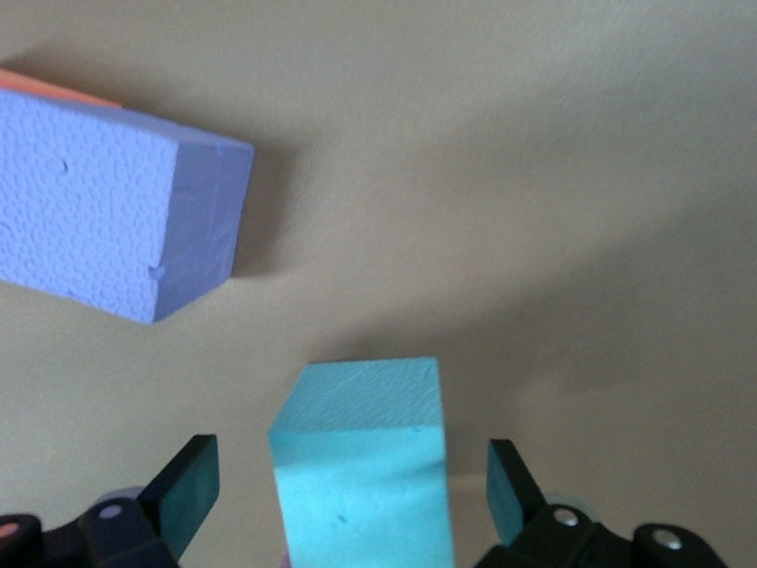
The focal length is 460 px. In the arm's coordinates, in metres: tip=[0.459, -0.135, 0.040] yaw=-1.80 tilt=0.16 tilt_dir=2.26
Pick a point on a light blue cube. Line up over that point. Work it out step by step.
Light blue cube: at (361, 462)
Spot straight below the gripper: (353, 462)
Error right in the image ≈ 0.004 m
Error up in the image ≈ 0.007 m
Image right, in the arm's axes = (cos(yaw), sin(yaw)) = (cos(-1.80), sin(-1.80)) = (-0.227, -0.974)
Image up, in the arm's axes = (-sin(yaw), cos(yaw)) = (0.974, -0.227)
Move = error right * image right + error up * image up = 0.004 * (-0.227, -0.974) + 0.007 * (0.974, -0.227) = (0.006, -0.005) m
Target = tip + move = (0.459, -0.135) + (0.006, -0.005) = (0.465, -0.140) m
Distance to move = sqrt(0.006^2 + (-0.005)^2) = 0.008 m
Lined up already (within 0.02 m)? 0.008 < 0.02, so yes
